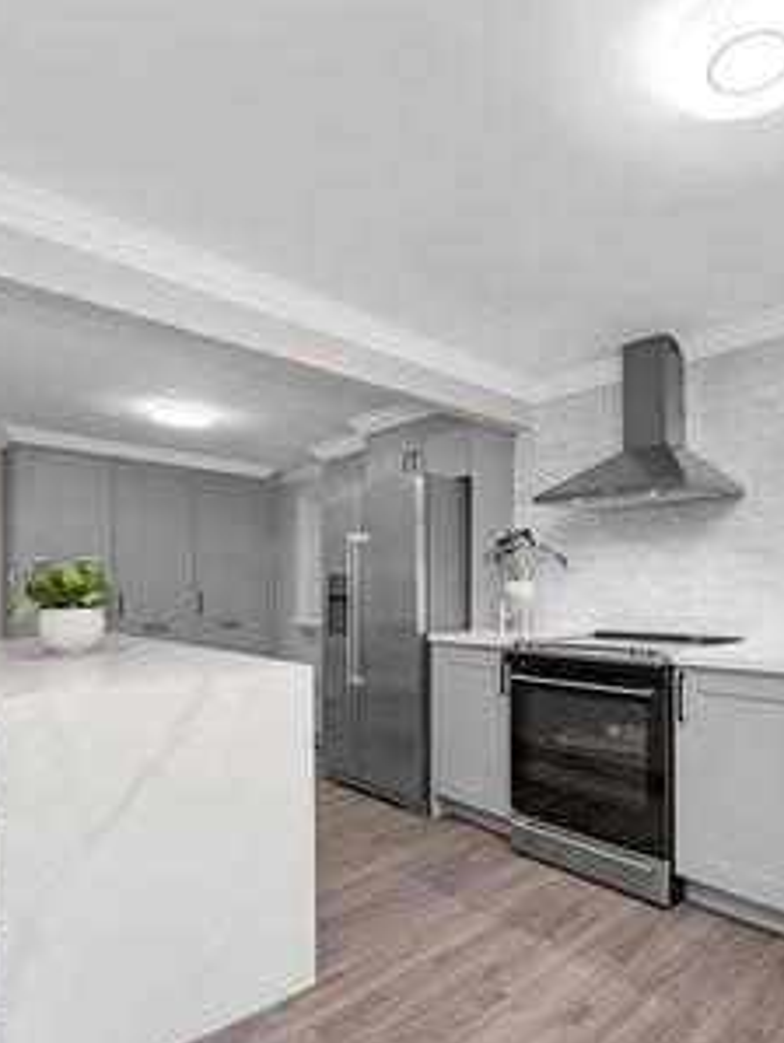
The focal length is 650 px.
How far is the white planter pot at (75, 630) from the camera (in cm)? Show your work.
Endpoints: (37, 631), (106, 630)
True size ≈ 24.2 cm
Size in pixels = √((106 - 37)² + (631 - 630)²) = 69 px
Distance = focal length · true size / size in pixels = 650 · 24.2 / 69 = 228.0 cm
